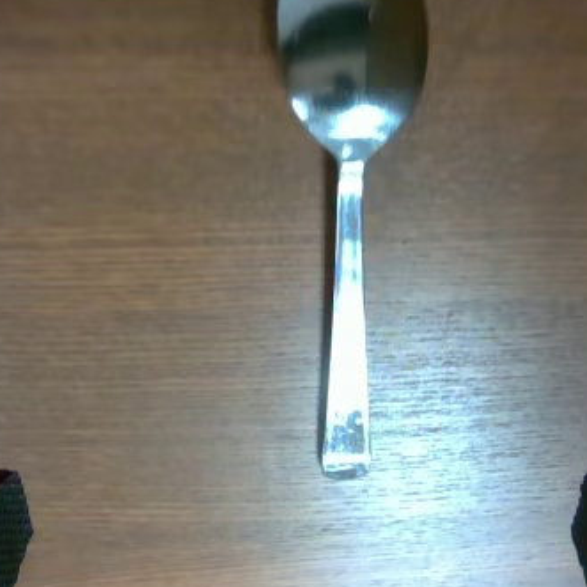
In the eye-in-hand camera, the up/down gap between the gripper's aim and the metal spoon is 7.5 cm up.
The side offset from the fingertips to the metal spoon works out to 1.4 cm to the right.
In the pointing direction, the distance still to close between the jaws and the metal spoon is 10.2 cm.
